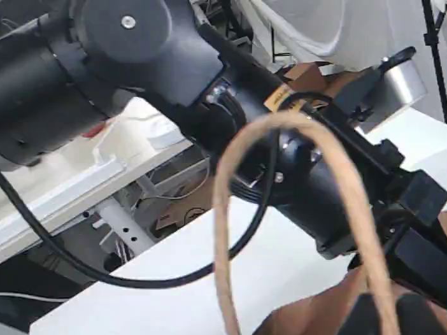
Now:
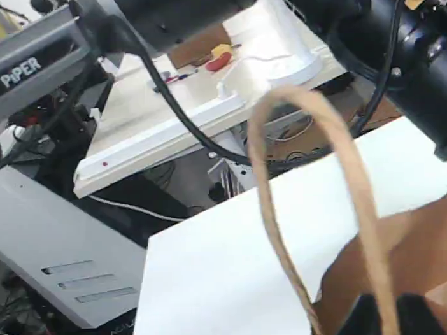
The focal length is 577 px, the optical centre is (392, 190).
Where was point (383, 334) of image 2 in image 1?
on the gripper
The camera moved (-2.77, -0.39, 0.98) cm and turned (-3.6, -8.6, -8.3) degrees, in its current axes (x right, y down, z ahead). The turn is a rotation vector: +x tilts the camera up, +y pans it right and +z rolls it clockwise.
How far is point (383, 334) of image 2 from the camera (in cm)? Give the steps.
In image 1: it moves with the camera, so can't triangulate
Estimated depth ≈ 9.8 cm
